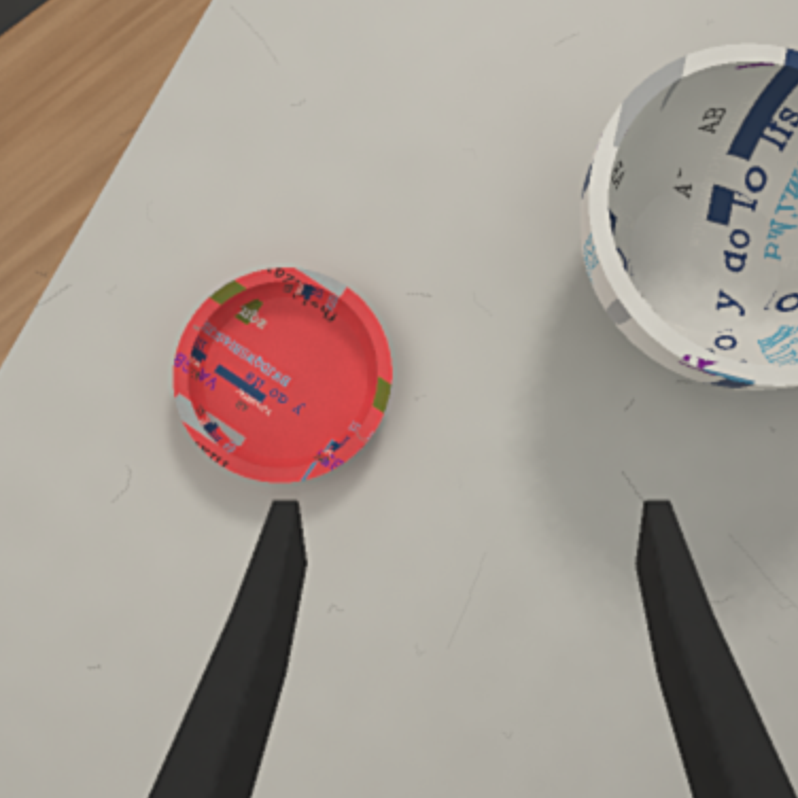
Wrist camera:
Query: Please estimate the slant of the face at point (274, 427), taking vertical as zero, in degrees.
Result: 90°.
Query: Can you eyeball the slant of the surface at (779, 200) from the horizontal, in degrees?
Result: 50°.
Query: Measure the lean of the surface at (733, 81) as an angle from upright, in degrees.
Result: 5°.
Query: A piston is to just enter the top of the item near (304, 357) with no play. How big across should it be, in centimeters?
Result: 5.1 centimeters.
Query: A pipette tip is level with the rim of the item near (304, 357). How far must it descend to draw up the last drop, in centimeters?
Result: 0.7 centimeters.
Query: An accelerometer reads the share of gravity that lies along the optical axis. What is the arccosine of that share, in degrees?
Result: 7°.
